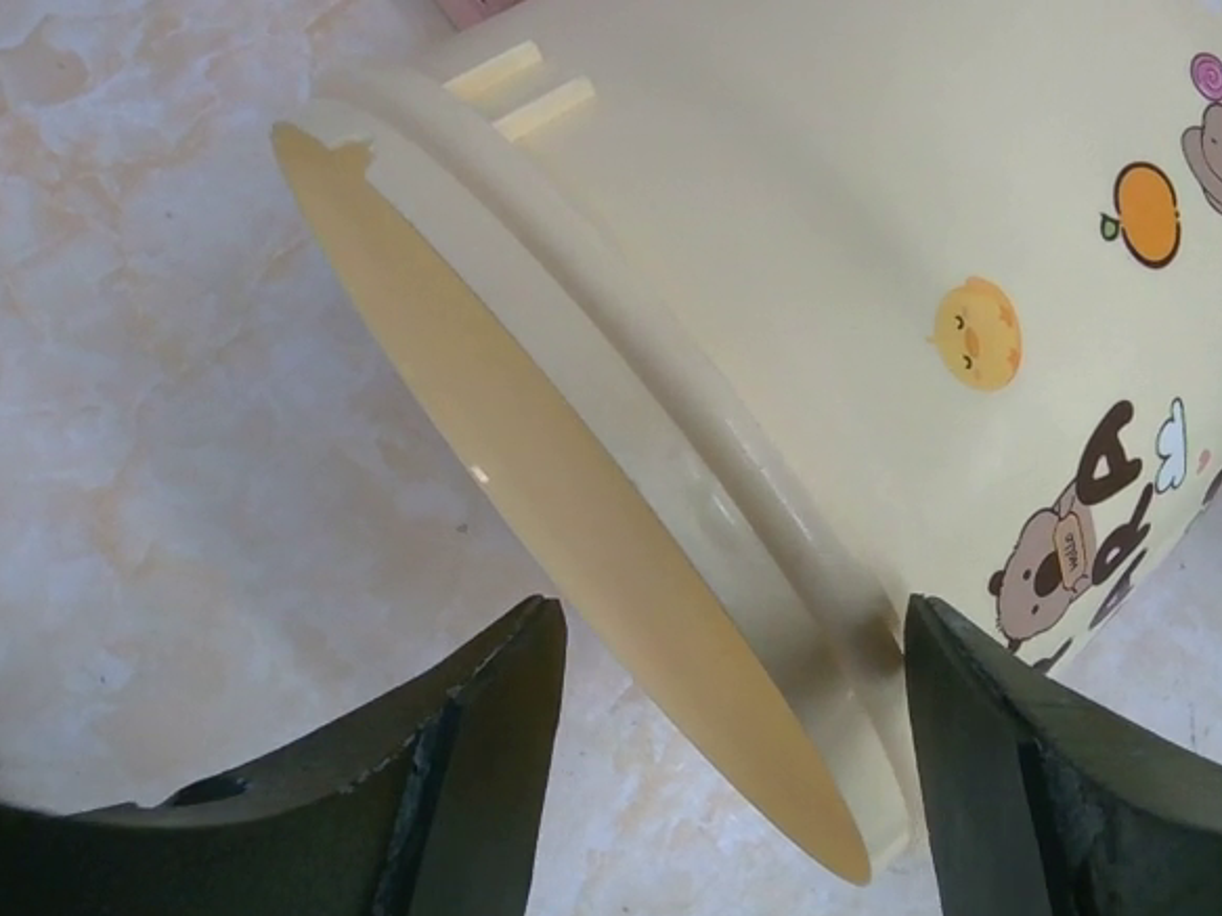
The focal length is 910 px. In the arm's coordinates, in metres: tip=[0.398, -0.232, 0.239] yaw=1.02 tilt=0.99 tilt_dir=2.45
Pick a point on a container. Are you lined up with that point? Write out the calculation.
Container: at (856, 292)
Spot straight below the gripper: (731, 620)
Gap right in the picture ≈ 0.018 m
Gap up in the picture ≈ 0.053 m
Picture right, in the arm's axes = (cos(yaw), sin(yaw)) = (cos(1.02), sin(1.02)) = (0.523, 0.852)
Picture up, in the arm's axes = (-sin(yaw), cos(yaw)) = (-0.852, 0.523)
Move = gap right · picture right + gap up · picture up = 0.018 · (0.523, 0.852) + 0.053 · (-0.852, 0.523) = (-0.036, 0.043) m
Goal = tip + move = (0.398, -0.232) + (-0.036, 0.043) = (0.362, -0.189) m
Length of the move = √((-0.036)² + 0.043²) = 0.056 m
Lined up (within 0.02 m)? 0.056 ≥ 0.02, so no
